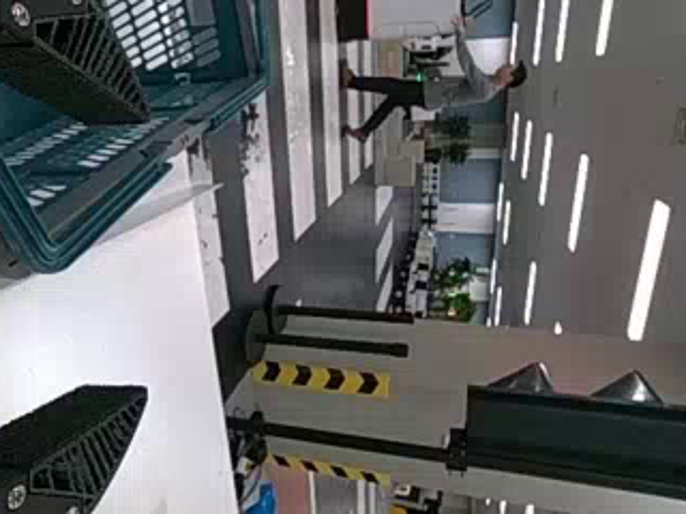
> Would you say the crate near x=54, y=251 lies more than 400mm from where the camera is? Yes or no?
No
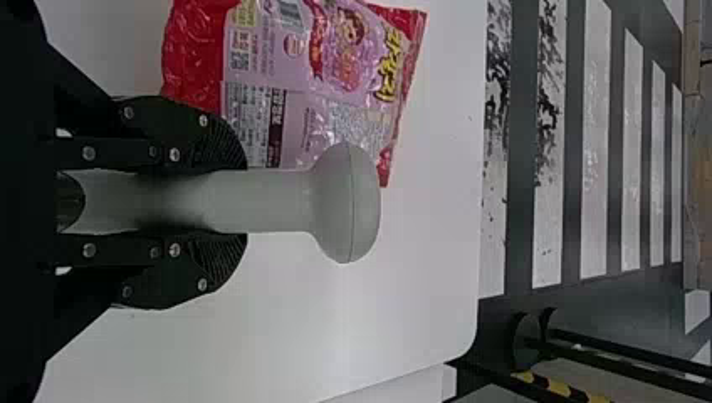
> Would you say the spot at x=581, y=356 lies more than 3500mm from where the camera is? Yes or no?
No
